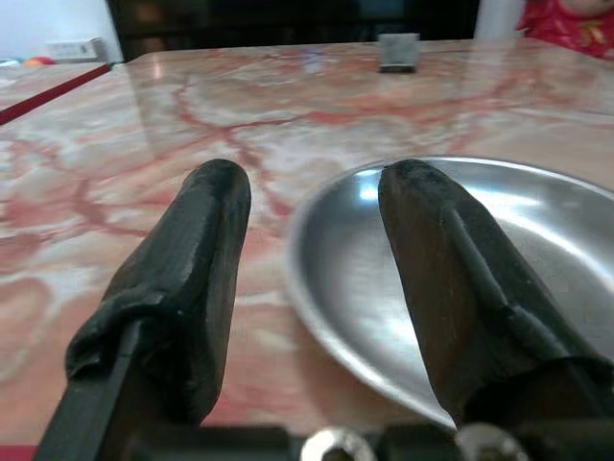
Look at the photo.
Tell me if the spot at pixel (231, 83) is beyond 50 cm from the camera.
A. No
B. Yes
B
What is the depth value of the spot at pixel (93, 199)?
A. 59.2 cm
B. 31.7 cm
B
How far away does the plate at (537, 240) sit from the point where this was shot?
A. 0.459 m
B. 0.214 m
B
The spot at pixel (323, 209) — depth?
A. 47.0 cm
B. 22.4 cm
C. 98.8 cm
B
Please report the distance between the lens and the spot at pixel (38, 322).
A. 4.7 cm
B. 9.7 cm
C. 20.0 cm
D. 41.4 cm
C
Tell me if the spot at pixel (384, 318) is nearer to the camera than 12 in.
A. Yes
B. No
A
